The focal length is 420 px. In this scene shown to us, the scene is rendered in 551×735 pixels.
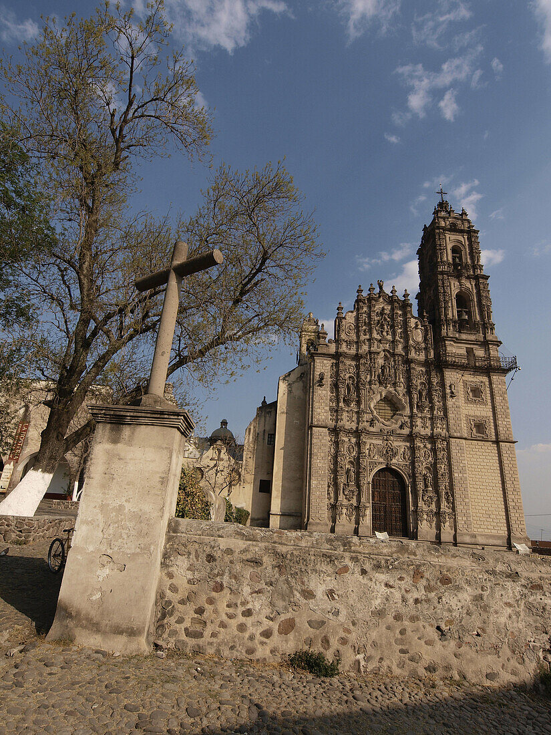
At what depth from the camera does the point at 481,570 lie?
4707 mm

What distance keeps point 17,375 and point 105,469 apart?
20.6ft

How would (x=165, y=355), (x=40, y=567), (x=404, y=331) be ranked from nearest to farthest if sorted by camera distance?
(x=165, y=355) < (x=40, y=567) < (x=404, y=331)

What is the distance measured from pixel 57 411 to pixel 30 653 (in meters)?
5.88

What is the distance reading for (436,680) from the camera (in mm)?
4293

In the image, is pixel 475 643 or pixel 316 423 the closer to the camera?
pixel 475 643

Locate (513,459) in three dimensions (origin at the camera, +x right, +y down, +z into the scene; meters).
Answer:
(11.96, 4.61, 21.08)

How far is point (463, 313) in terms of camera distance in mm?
24656

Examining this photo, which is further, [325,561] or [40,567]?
[40,567]

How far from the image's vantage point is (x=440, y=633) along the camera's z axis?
447 centimetres

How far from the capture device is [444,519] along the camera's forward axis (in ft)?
64.0

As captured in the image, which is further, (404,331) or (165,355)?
(404,331)

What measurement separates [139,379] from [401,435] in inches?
589

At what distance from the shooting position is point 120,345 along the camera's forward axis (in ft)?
30.1

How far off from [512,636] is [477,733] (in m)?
1.32

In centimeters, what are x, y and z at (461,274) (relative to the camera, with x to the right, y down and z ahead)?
(1133, -566, 2555)

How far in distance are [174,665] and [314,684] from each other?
4.30 feet

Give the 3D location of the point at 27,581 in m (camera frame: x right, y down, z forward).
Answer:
(-3.67, 3.17, 6.23)

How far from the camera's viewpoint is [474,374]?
23016mm

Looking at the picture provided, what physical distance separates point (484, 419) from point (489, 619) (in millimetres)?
19533

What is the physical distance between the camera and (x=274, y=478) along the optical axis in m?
20.9

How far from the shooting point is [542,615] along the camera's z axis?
462cm

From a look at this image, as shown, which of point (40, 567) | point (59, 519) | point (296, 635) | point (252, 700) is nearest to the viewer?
point (252, 700)
